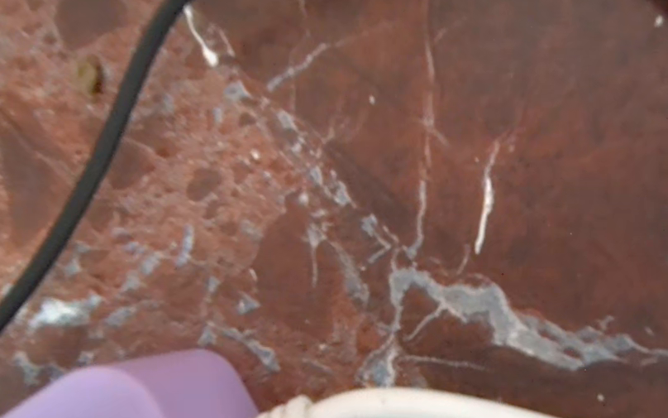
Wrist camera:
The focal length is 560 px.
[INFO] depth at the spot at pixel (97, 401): 3.3 inches.
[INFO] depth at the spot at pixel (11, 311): 4.5 inches.
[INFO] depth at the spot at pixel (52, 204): 4.9 inches.
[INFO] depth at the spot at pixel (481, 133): 4.3 inches.
